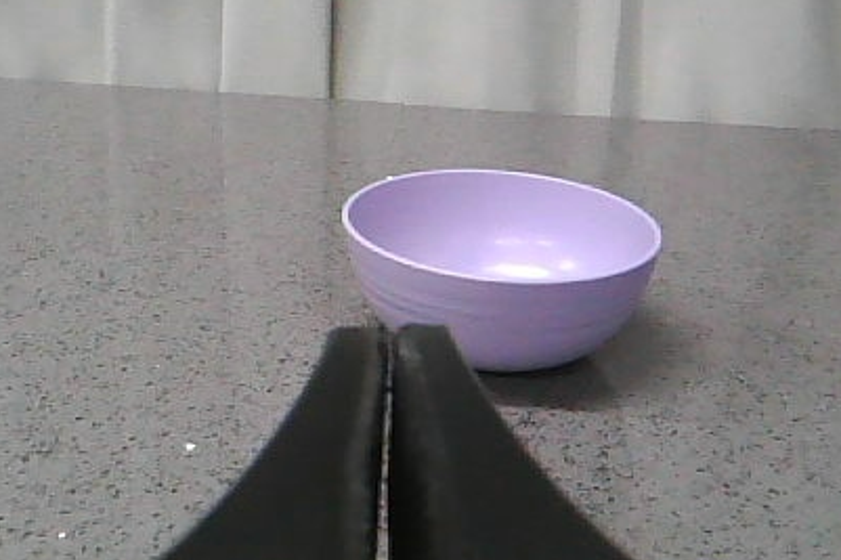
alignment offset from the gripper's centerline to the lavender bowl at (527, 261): Right by 7cm, then down by 16cm.
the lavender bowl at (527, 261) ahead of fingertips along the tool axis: 33cm.
